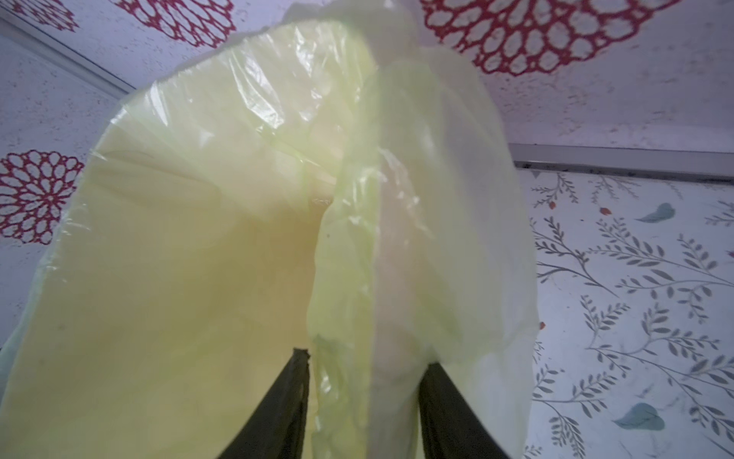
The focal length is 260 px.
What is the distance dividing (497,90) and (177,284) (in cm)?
35.2

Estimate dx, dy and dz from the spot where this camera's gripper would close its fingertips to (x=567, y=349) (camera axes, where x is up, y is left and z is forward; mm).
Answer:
(-61, -194, 149)

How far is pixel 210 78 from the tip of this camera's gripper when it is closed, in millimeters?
159

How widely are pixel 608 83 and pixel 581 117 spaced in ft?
0.151

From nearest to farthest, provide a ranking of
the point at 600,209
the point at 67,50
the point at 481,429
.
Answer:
the point at 481,429
the point at 600,209
the point at 67,50

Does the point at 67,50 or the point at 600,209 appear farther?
the point at 67,50

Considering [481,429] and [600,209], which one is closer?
[481,429]

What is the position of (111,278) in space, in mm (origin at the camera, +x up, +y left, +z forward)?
(-36, 176, 178)

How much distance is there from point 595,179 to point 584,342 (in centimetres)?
15.4

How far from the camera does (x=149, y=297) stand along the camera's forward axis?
0.196 meters

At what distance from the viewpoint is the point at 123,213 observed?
0.586 feet

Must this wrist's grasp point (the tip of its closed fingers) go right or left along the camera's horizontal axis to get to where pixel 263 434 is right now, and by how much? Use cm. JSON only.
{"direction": "left", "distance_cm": 2.3}

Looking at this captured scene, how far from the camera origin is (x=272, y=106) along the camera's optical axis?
5.78 inches

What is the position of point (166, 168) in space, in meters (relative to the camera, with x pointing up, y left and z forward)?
(0.036, 0.142, 0.183)

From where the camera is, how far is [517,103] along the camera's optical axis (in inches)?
11.05

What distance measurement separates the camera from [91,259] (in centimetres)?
16.9

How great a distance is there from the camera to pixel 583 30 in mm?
197

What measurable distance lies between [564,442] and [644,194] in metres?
0.230

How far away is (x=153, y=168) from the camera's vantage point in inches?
7.01

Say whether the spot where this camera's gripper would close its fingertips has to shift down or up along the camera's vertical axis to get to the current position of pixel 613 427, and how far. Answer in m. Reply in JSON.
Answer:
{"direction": "down", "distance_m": 0.112}

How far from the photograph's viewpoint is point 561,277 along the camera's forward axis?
10.21 inches

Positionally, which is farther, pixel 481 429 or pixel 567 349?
pixel 567 349

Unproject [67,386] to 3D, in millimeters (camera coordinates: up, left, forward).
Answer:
(-92, 179, 154)

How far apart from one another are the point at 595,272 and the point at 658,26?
188mm

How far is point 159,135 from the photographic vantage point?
16.7 centimetres

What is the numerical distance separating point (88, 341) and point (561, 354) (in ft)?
1.240

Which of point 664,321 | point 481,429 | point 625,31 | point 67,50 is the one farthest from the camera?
point 67,50
